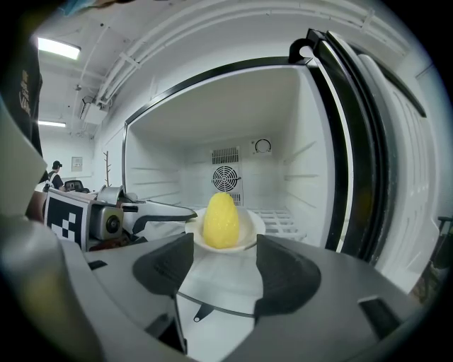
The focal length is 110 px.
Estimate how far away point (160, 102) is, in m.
0.162
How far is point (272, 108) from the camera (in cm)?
18.1
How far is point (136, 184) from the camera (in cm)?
22.0
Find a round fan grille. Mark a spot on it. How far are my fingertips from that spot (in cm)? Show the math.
Where the fingertips would meet: pixel (217, 231), depth ≈ 10.7 cm
Round fan grille: pixel (225, 177), depth ≈ 35.1 cm
Ahead = object depth - fingertip depth = 35.1 - 10.7 = 24.4 cm
Right of the fingertips ≈ 1.0 cm
Down from the fingertips ≈ -6.2 cm
Distance = √(ahead² + right² + down²) = √(24.4² + 1.0² + (-6.2)²) = 25.2 cm
